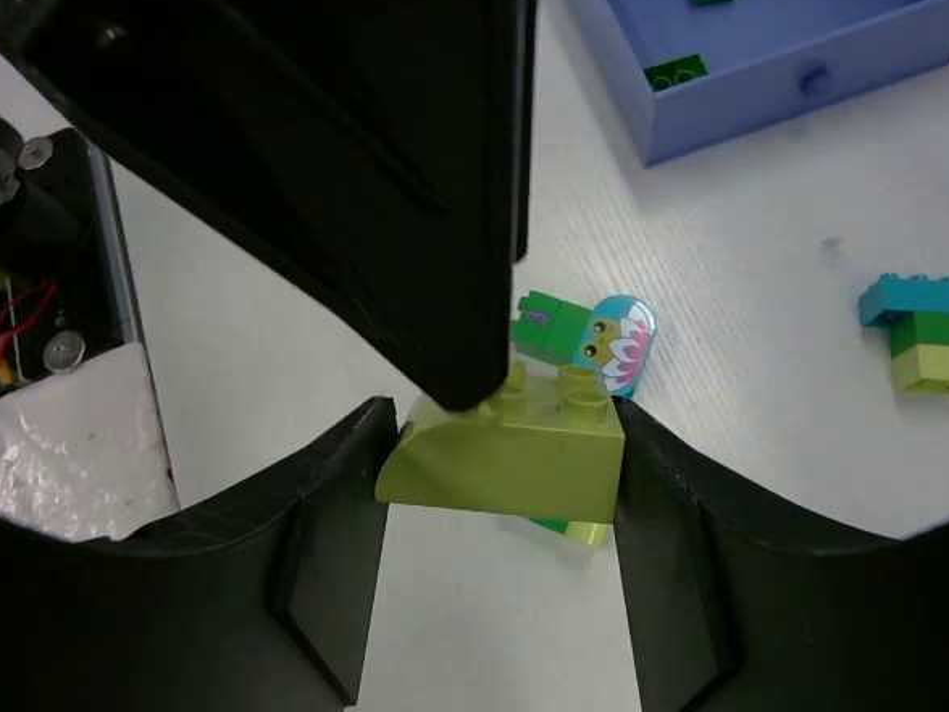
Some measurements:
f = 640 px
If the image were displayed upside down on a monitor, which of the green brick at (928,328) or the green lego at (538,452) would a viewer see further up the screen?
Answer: the green lego
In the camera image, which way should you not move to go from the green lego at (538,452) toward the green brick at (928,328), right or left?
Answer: left
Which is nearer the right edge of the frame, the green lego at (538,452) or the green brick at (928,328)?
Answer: the green brick
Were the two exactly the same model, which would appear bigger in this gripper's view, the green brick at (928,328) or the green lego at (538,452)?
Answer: the green lego
